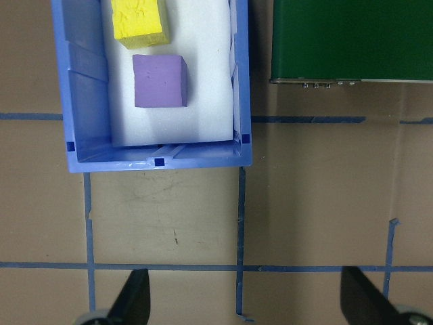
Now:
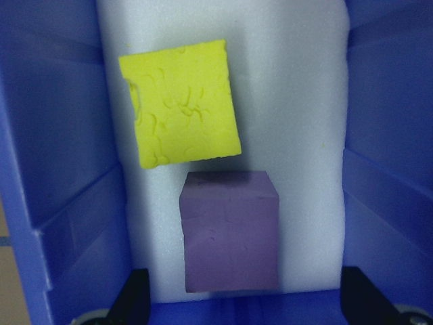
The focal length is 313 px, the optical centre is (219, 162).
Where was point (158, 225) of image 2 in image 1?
[126, 94]
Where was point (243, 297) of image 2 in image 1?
[176, 145]
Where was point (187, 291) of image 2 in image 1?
[135, 105]
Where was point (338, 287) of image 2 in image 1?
[231, 136]
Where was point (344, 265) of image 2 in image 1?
[233, 121]
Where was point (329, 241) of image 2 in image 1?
[224, 106]
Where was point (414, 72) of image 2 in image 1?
out of view
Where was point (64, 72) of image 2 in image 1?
out of view
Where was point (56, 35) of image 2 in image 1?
out of view
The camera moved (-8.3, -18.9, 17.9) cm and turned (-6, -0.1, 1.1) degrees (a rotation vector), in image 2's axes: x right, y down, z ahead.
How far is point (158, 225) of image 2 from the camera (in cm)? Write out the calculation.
In image 1: (126, 94)
Lens distortion: small
With the camera's turn undone = (126, 94) rotated by (6, 0.1, -1.1) degrees = (122, 61)
Parallax in y = 61 - 225 = -164 px
Pixels from centre = 61 - 162 = -101 px
Depth = (focal length × move down - pixels from centre × move ahead) / parallax = (313 × (-18.9) - (-101) × 17.9) / (-164) = (-5915.7 - (-1807.9)) / (-164) = -4107.8 / (-164) = 25.0 cm
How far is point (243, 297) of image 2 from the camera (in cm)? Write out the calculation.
In image 1: (176, 145)
Lens distortion: small
With the camera's turn undone = (176, 145) rotated by (6, 0.1, -1.1) degrees = (175, 113)
Parallax in y = 113 - 297 = -184 px
Pixels from centre = 113 - 162 = -49 px
Depth = (focal length × move down - pixels from centre × move ahead) / parallax = (313 × (-18.9) - (-49) × 17.9) / (-184) = (-5915.7 - (-877.1)) / (-184) = -5038.6 / (-184) = 27.4 cm
